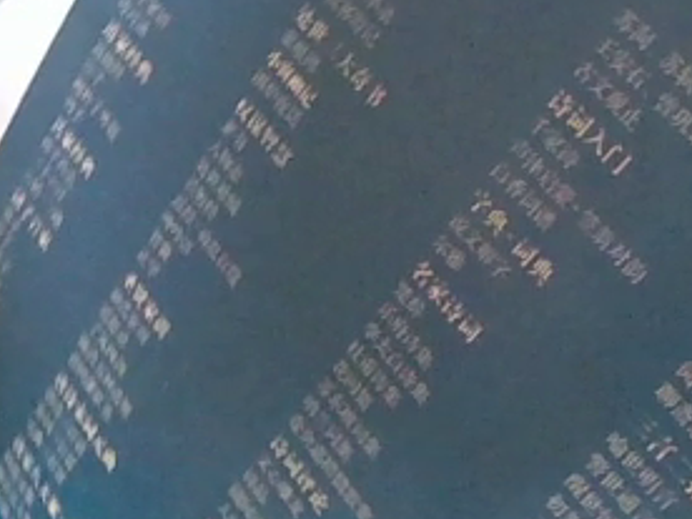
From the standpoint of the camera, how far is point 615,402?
96 millimetres

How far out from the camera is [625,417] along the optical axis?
9.6cm

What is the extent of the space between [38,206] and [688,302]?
9.8 centimetres

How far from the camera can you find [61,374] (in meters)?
0.150

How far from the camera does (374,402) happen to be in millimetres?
115

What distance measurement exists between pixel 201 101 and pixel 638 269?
63 millimetres

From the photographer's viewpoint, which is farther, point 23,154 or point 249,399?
point 23,154

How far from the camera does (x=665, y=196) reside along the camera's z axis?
0.093 m

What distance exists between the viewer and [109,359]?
143 mm

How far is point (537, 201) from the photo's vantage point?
101 millimetres

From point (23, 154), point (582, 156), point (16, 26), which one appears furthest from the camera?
point (16, 26)

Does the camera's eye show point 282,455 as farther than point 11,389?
No

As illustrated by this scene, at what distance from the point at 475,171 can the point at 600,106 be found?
1.6 cm

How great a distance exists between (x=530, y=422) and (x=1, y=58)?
0.123m

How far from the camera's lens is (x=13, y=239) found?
0.156 metres

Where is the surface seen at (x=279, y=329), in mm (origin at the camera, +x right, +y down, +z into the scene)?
(-8, 9, 124)

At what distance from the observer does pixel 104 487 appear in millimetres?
145

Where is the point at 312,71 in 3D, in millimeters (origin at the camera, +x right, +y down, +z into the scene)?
(-4, -22, 120)

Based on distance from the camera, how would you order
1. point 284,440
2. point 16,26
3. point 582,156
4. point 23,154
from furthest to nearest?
point 16,26, point 23,154, point 284,440, point 582,156

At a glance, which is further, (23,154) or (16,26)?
(16,26)

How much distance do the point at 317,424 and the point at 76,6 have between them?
2.74 inches

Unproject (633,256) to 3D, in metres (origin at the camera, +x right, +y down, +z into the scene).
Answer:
(0.028, 0.000, 0.095)

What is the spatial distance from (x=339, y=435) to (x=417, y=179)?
0.032 meters
